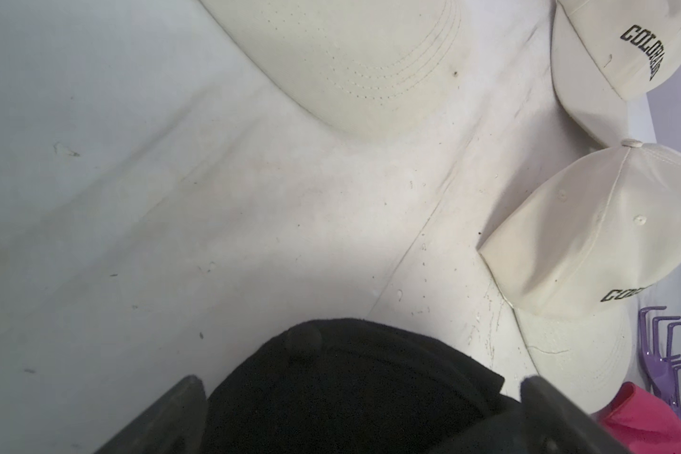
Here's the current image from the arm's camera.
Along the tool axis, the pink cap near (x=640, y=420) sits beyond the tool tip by 0.11 meters.
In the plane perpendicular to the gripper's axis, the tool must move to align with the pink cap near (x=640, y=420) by 0.24 meters to the right and 0.19 meters down.
